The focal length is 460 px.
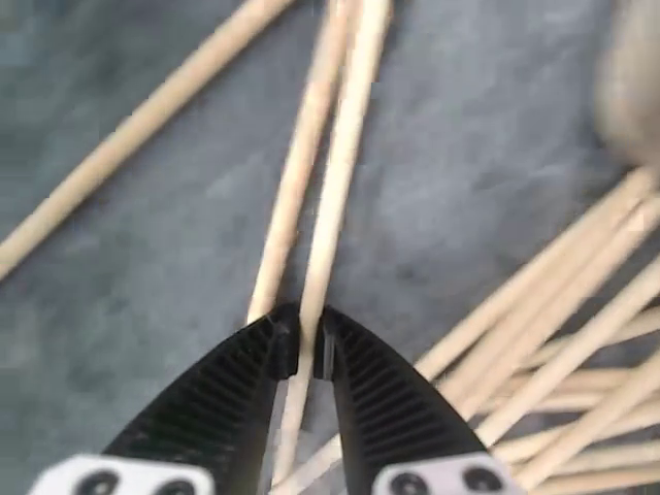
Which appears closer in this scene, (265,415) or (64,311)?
(265,415)

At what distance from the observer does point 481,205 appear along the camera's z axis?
0.113 m

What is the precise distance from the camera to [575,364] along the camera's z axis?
0.123 metres

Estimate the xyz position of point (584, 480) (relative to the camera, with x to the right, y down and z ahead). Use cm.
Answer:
(7.4, 7.1, 14.2)

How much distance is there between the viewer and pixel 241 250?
0.118 meters

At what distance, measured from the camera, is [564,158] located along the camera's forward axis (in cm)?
10.9

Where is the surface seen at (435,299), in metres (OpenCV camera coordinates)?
(0.025, 0.014, 0.123)

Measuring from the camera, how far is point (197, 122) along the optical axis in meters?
0.107

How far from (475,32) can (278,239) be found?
0.064 m

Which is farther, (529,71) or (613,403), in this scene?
(613,403)

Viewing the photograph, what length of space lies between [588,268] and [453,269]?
0.034 metres

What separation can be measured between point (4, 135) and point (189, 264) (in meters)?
0.051

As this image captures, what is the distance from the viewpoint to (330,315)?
0.396 ft

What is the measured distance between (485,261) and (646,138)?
0.045 meters

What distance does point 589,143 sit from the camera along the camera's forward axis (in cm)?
10.7

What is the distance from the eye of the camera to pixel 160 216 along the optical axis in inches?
4.55

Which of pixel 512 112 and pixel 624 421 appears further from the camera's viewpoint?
pixel 624 421

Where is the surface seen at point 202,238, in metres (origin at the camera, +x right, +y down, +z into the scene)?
(-0.035, -0.002, 0.118)

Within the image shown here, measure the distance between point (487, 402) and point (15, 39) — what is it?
0.147 meters

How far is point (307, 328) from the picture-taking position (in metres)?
0.124

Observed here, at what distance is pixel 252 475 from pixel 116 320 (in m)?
0.062
